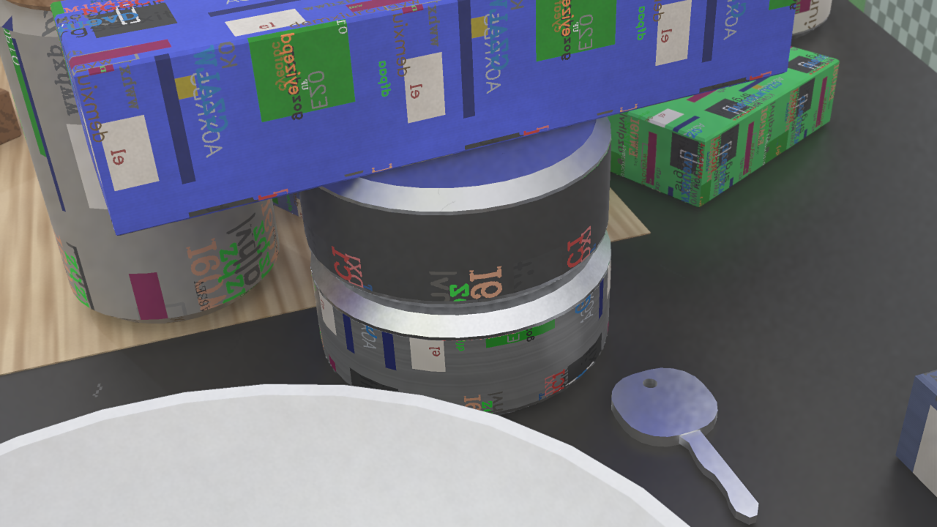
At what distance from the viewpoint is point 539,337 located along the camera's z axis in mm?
276

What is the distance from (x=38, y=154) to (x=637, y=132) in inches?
7.79

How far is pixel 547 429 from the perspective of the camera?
0.286 m

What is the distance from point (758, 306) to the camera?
1.073 ft

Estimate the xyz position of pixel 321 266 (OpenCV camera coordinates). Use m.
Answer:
(-0.040, 0.001, 0.294)

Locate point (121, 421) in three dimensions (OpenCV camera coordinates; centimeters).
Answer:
(-6.2, 2.8, 19.3)

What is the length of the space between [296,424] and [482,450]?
3.5 cm

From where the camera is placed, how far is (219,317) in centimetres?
33.3

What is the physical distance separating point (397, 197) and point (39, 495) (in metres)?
0.104

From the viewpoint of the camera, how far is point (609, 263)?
0.295 meters

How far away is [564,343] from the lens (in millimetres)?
282

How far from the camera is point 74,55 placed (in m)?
0.226

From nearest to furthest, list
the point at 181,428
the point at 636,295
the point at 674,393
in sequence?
1. the point at 181,428
2. the point at 674,393
3. the point at 636,295

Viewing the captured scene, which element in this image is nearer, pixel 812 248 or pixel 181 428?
pixel 181 428

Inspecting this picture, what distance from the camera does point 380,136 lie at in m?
0.255

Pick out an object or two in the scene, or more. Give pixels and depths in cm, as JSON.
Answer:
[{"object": "box", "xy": [371, 83], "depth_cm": 24.7}]

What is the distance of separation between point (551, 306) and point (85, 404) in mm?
135

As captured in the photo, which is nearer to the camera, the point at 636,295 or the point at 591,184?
the point at 591,184
